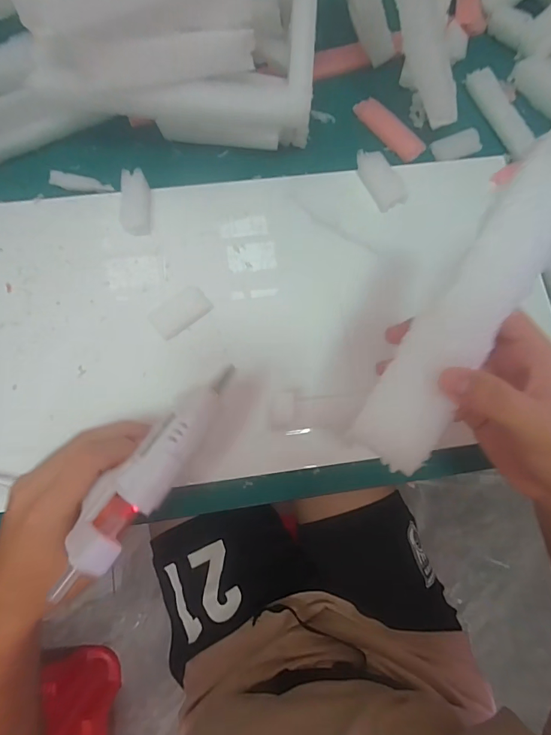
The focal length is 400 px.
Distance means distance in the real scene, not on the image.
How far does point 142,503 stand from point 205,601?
30.0 cm

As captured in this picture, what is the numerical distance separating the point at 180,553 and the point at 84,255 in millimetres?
349

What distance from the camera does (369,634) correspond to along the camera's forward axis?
42.0 centimetres

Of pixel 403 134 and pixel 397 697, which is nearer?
pixel 397 697

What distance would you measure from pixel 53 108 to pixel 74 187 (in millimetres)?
68

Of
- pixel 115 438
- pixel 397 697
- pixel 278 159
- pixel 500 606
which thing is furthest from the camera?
pixel 500 606

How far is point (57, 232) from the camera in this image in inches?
15.81

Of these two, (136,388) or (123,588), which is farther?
(123,588)

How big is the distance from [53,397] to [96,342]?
0.203 feet

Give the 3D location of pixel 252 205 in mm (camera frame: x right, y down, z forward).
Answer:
(-24, -168, 412)

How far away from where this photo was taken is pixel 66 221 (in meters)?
0.406

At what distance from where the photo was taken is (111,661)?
3.165 ft

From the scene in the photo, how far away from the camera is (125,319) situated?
1.232ft

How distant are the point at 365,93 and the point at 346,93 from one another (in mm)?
22

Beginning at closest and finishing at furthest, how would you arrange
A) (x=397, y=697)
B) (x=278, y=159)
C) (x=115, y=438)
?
(x=115, y=438) → (x=397, y=697) → (x=278, y=159)

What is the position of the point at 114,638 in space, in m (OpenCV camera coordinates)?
(-0.399, 0.672, 0.983)

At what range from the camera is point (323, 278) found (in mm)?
392

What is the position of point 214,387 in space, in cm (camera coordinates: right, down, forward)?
(-4.0, 1.3, 25.8)

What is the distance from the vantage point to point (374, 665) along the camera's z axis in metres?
0.403

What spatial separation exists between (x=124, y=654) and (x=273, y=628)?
2.544 feet

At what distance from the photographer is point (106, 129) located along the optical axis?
0.440 metres

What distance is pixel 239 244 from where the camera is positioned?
0.400 m

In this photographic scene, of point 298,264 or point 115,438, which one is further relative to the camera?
point 298,264
